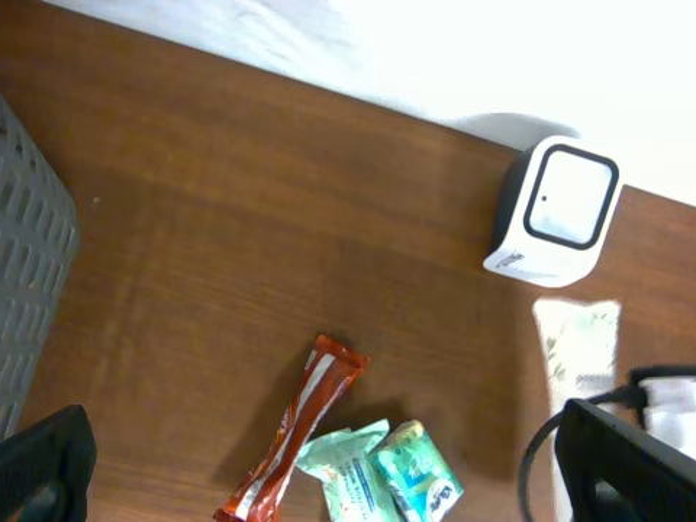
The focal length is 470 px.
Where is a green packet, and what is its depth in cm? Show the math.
Pixel: (425, 487)
Opposite edges: (391, 491), (443, 458)
Size in pixels = sqrt((443 - 391)**2 + (491 - 458)**2) = 62 px
Real size ~ 5.2 cm
Distance = focal length * real size / size in pixels = 470 * 5.2 / 62 = 39.4 cm
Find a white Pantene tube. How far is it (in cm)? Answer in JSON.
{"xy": [577, 325], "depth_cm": 45.2}
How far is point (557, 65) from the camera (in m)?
0.388
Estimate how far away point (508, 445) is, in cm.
45.1
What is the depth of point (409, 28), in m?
0.394
